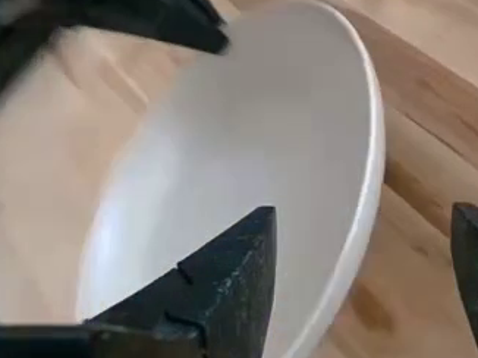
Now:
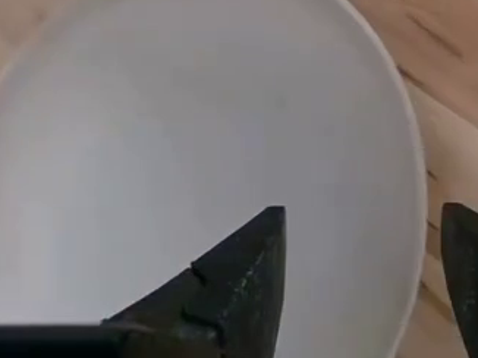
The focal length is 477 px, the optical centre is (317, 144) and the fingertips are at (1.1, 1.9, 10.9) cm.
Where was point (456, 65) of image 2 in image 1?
out of view
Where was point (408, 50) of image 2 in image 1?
[452, 133]
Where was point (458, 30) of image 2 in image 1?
out of view
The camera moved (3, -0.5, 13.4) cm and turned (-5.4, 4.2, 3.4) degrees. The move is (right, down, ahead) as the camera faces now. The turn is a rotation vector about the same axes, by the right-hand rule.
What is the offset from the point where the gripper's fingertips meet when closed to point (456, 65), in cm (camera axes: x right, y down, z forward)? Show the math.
Match in image 1: out of view, so can't triangulate
Estimated depth ≈ 17.5 cm
Right of the camera = (x − centre x) × depth ÷ focal length = (456 − 317) × 17.5 ÷ 477 = 5.1 cm
Down from the camera = (y − centre y) × depth ÷ focal length = (65 − 144) × 17.5 ÷ 477 = -2.9 cm
Offset = (right, down, depth) − fingertips = (5.1, -2.9, 17.5) − (1.1, 1.9, 10.9) = (4.0, -4.8, 6.6) cm
Would closing now pinch that exact spot? no
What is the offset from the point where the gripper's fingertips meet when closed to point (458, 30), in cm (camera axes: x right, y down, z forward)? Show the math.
Match in image 1: out of view, so can't triangulate
Estimated depth ≈ 17.7 cm
Right of the camera = (x − centre x) × depth ÷ focal length = (458 − 317) × 17.7 ÷ 477 = 5.2 cm
Down from the camera = (y − centre y) × depth ÷ focal length = (30 − 144) × 17.7 ÷ 477 = -4.2 cm
Offset = (right, down, depth) − fingertips = (5.2, -4.2, 17.7) − (1.1, 1.9, 10.9) = (4.1, -6.1, 6.8) cm
Would closing now pinch that exact spot? no
